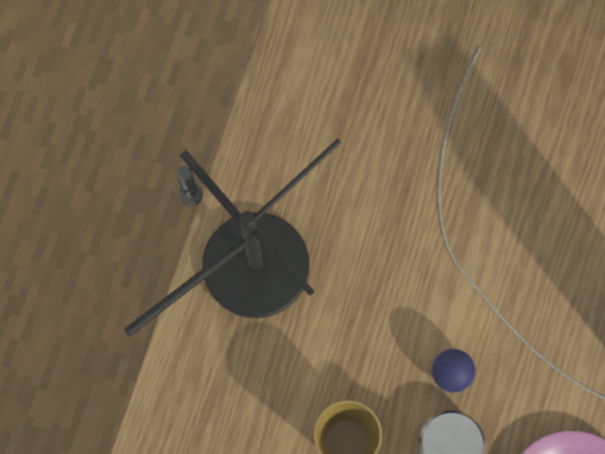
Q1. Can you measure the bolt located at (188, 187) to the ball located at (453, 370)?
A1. about 0.41 metres

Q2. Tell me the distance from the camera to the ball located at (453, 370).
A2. about 1.85 metres

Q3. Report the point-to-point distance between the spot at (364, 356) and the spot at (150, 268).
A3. about 0.95 metres

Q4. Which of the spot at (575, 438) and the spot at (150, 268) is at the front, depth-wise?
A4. the spot at (575, 438)

